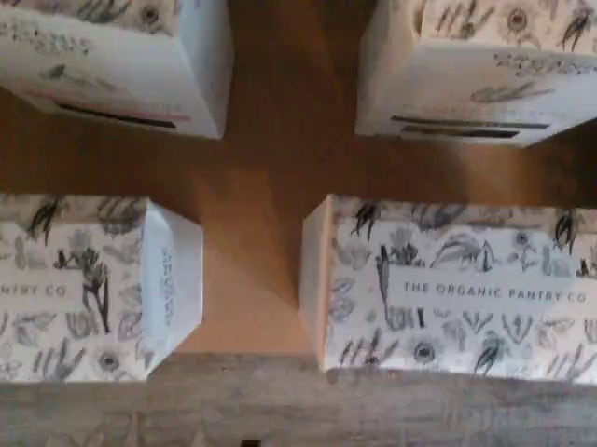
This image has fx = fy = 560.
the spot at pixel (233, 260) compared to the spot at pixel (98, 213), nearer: the spot at pixel (98, 213)
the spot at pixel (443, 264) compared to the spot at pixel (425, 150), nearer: the spot at pixel (443, 264)
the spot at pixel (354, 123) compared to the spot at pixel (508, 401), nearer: the spot at pixel (354, 123)
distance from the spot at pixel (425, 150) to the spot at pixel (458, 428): 9.1in
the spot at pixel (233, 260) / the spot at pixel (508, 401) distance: 10.3in
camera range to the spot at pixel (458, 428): 18.1in
